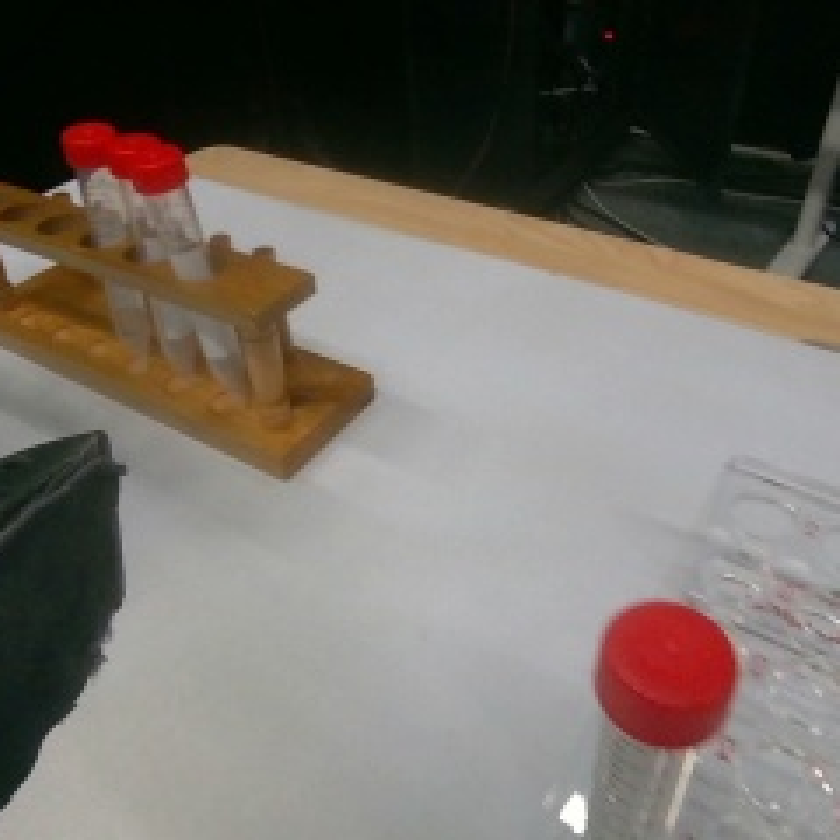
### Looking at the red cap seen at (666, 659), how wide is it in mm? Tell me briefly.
Approximately 20 mm.

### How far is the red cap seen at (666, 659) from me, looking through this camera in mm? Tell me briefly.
The camera is 116 mm from the red cap seen at (666, 659).

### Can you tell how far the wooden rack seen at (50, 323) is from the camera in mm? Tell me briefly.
About 417 mm.

